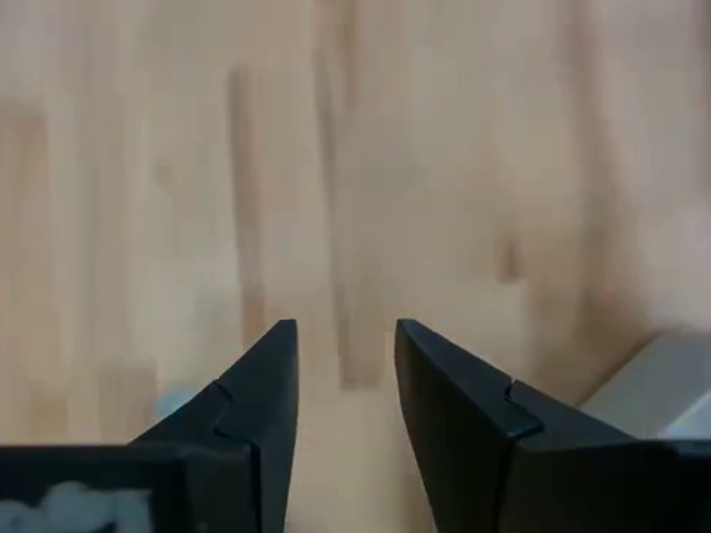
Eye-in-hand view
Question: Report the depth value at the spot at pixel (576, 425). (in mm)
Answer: 67 mm

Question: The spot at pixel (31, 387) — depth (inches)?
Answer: 8.4 in

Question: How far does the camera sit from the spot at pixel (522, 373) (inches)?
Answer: 9.1 in

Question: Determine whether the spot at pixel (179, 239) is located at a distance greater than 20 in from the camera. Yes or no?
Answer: no

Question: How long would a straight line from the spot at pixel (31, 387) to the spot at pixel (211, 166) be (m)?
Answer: 0.134 m

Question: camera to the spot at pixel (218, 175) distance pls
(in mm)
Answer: 222 mm

